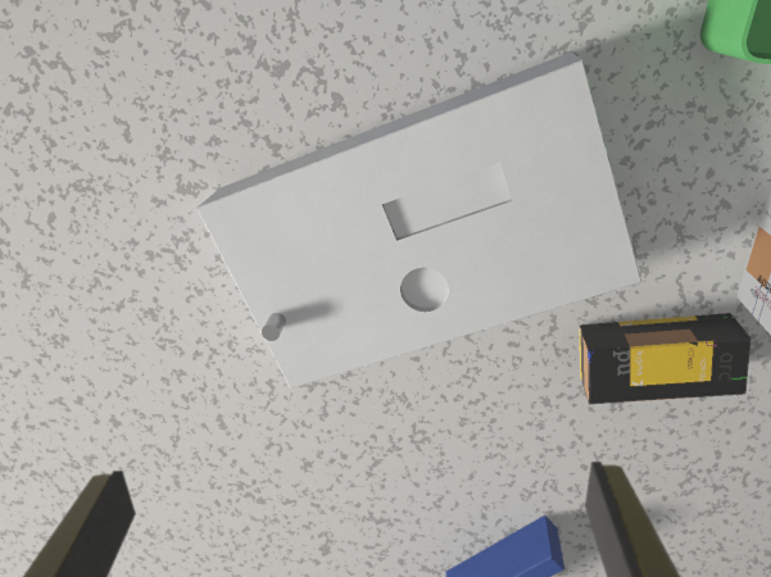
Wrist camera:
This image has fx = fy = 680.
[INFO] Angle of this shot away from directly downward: 24 degrees
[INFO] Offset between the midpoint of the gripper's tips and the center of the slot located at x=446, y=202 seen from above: 1.2 cm
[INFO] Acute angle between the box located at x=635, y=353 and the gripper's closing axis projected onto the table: 6 degrees
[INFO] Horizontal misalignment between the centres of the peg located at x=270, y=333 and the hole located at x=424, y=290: 6.7 cm
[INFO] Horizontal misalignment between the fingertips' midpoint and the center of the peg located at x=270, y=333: 8.3 cm
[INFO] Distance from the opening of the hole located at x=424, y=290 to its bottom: 0.5 cm
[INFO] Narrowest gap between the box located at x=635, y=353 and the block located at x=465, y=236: 2.7 cm
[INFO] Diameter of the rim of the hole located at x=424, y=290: 2.1 cm
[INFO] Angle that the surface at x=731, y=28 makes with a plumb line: 0 degrees
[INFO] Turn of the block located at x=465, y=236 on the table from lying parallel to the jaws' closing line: 20 degrees
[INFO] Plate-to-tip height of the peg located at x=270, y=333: 1.2 cm
